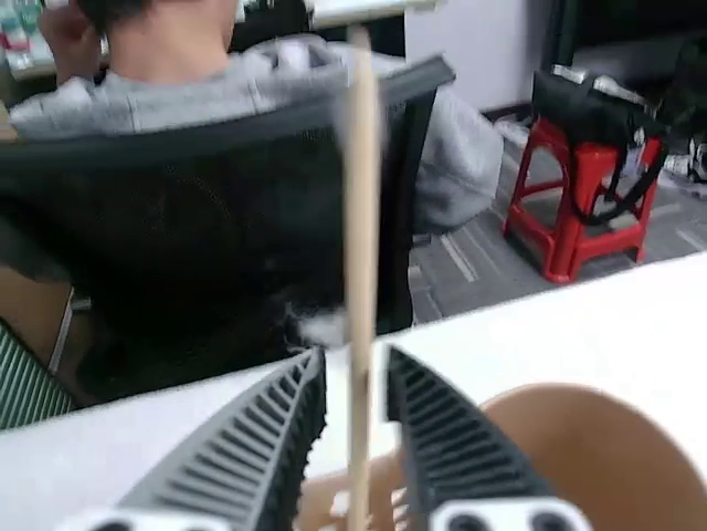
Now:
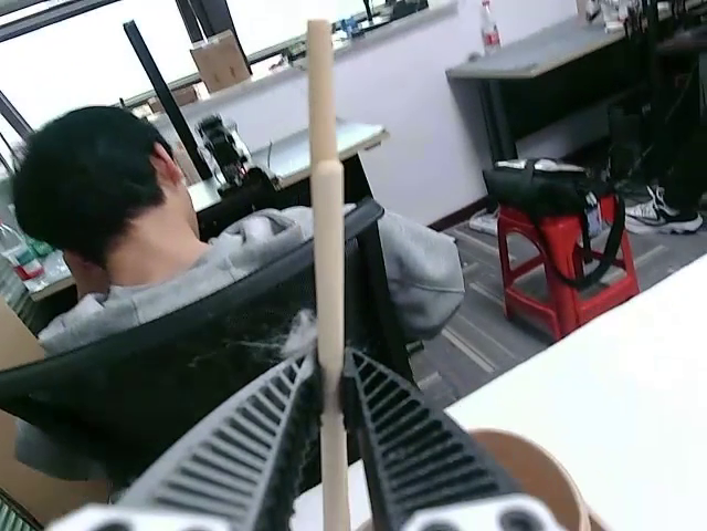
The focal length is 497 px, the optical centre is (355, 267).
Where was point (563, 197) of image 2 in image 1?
[612, 126]
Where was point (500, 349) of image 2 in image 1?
[488, 262]
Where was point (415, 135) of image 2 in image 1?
[471, 9]
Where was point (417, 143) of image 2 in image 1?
[469, 18]
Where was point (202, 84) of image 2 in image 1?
out of view
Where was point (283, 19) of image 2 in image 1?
out of view
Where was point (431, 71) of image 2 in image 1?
out of view
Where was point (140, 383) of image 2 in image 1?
[126, 199]
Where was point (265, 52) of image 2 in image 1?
out of view
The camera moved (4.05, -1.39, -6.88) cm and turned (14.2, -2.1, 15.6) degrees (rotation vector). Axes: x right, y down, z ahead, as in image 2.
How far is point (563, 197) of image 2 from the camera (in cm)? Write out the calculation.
Match in image 1: (612, 126)
Lens distortion: small
Without the rotation = (612, 126) rotated by (-14.2, 2.1, -15.6) degrees = (591, 187)
Parallax in x = 591 − 563 = 28 px
Pixels from centre = 591 − 355 = 236 px
Depth = (focal length × move right − pixels from centre × move ahead) / parallax = (497 × 4.05 − 236 × (-6.88)) / 28 = (2012.85 − (-1623.68)) / 28 = 3636.53 / 28 = 129.9 cm
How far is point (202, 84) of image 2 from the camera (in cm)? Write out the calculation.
Match in image 1: out of view, so can't triangulate
Depth ≈ 199.7 cm
